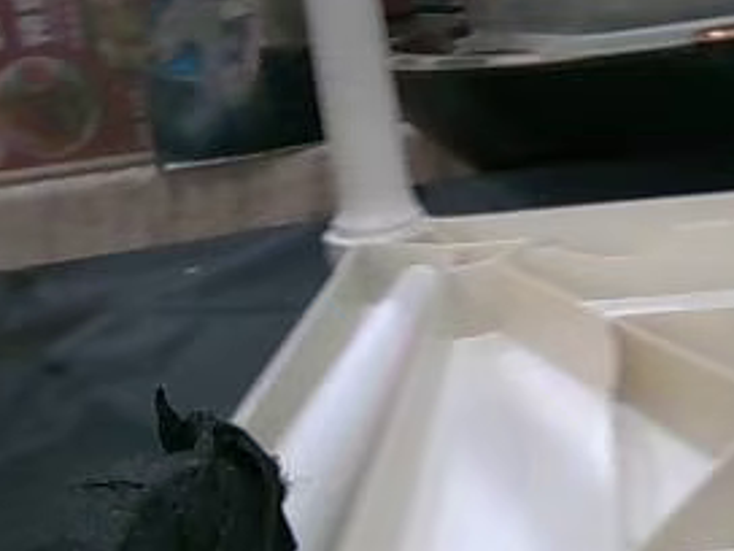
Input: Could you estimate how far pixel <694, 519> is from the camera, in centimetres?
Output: 28.3 cm
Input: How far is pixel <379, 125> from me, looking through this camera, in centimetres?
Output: 57.0 cm
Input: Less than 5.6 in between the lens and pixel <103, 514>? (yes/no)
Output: yes
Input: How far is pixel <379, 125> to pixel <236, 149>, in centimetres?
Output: 52.8 cm
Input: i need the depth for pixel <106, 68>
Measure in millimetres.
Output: 1071 mm
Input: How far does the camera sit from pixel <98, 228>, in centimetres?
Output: 107.8 cm
